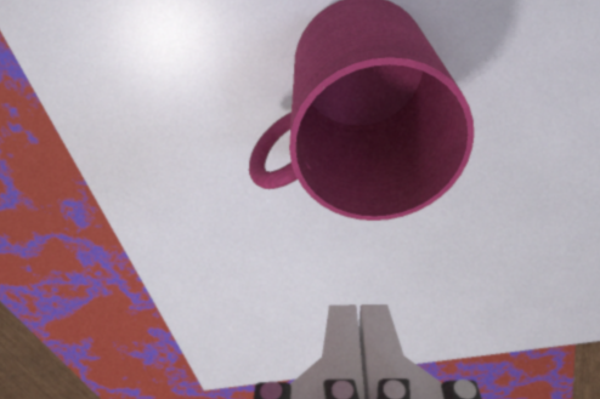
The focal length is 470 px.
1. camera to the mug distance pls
12.9 in.
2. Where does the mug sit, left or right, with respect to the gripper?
Right, judging by the image.
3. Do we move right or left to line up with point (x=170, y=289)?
My answer: left.
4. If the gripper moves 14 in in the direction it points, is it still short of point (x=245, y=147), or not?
No
